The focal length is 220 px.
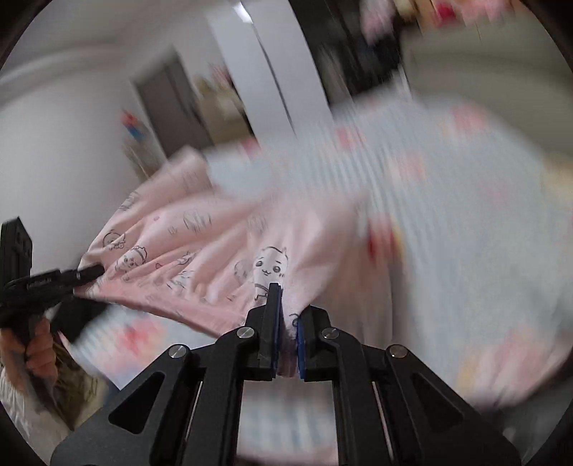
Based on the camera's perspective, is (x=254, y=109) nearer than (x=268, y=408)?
No

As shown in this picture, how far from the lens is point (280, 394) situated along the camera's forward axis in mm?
243

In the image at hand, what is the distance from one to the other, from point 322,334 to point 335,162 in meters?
0.758

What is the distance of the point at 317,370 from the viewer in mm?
64

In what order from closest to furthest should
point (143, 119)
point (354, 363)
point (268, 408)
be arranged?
point (354, 363) < point (268, 408) < point (143, 119)

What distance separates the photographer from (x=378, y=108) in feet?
3.000

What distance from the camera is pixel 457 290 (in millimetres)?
243

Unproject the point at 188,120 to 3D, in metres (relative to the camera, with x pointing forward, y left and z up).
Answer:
(2.388, 1.265, 1.472)

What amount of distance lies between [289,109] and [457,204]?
187.7 cm

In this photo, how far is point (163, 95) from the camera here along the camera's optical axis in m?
2.169

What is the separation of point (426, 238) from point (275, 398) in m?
0.390

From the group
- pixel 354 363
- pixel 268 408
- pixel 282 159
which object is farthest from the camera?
pixel 282 159

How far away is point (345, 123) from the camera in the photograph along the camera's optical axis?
3.240 feet

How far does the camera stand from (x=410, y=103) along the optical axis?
2.645 ft

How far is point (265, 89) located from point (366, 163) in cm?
162.5

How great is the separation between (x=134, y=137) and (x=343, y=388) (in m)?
3.197

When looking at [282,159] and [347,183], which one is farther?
[282,159]

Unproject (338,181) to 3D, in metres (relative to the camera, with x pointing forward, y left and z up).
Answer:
(0.676, -0.169, 0.165)

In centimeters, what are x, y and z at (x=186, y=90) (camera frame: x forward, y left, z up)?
(211.1, 123.4, 178.0)

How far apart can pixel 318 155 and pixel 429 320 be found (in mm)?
741

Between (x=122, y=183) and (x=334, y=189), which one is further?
(x=122, y=183)

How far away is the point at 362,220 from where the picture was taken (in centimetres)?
49.3

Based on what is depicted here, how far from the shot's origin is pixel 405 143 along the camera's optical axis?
62.0 centimetres
